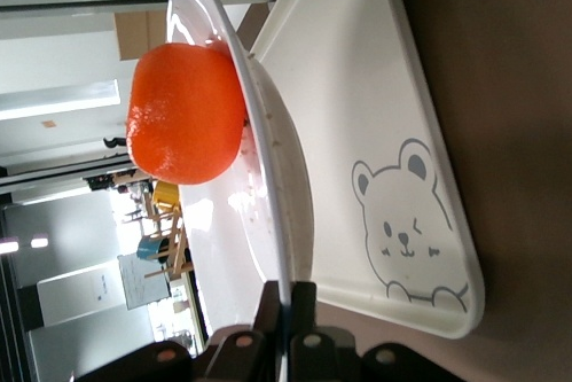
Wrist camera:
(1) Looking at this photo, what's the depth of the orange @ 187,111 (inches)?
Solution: 7.8 in
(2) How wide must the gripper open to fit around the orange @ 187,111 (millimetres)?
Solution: 52 mm
